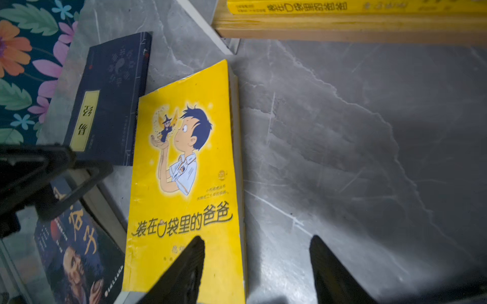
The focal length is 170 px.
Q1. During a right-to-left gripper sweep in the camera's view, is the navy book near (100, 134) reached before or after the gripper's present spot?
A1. after

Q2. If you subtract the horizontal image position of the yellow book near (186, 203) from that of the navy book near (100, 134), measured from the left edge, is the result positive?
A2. no

